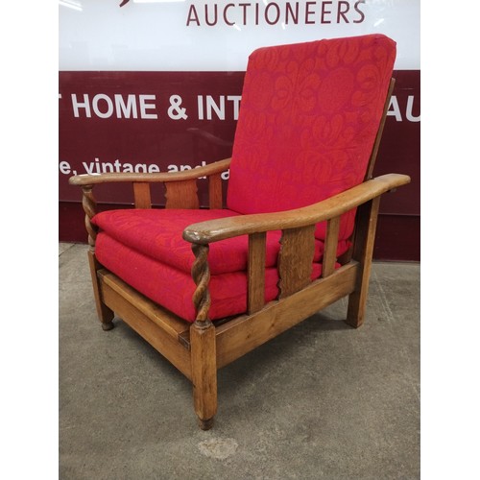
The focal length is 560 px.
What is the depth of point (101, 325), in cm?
216.2
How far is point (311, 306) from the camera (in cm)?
187.0
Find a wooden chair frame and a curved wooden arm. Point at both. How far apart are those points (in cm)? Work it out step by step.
Wooden chair frame: pixel (260, 315), depth ≈ 168.3 cm
Curved wooden arm: pixel (293, 216), depth ≈ 159.4 cm
Gap across the image ≈ 30.7 cm
Depth gap = 168.3 − 159.4 = 8.9 cm
Distance = √(gap across the image² + depth gap²) = √(30.7² + 8.9²) = 32.0 cm
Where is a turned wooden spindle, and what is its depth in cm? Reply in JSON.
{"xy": [204, 342], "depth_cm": 154.0}
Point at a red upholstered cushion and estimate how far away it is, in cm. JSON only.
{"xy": [179, 251], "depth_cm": 162.1}
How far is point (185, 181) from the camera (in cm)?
216.9
